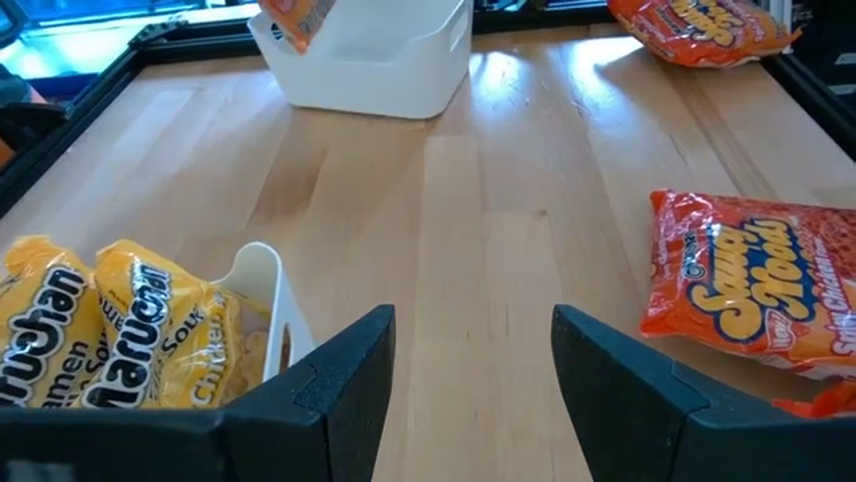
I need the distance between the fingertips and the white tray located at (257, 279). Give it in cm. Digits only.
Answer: 15.6
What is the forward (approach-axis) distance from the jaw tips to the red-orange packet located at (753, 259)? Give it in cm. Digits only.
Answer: 11.2
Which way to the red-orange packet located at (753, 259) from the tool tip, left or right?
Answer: right
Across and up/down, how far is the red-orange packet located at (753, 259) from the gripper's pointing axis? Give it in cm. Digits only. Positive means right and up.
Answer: 15.7, -2.8
